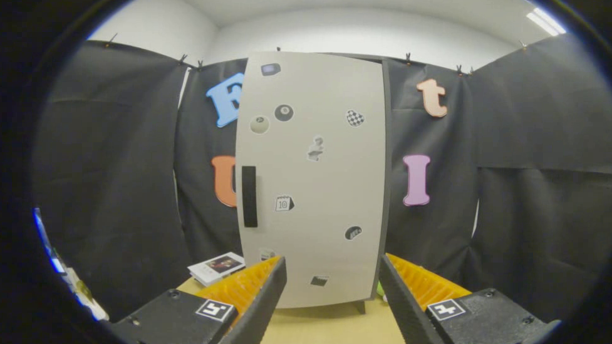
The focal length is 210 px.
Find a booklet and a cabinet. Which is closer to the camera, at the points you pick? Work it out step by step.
Booklet: at (217, 267), depth ≈ 72.0 cm
Cabinet: at (312, 177), depth ≈ 41.4 cm
Depths: 41.4 < 72.0
Answer: cabinet
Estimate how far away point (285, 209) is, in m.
0.41
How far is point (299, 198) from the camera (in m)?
0.41
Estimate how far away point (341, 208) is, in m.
0.44
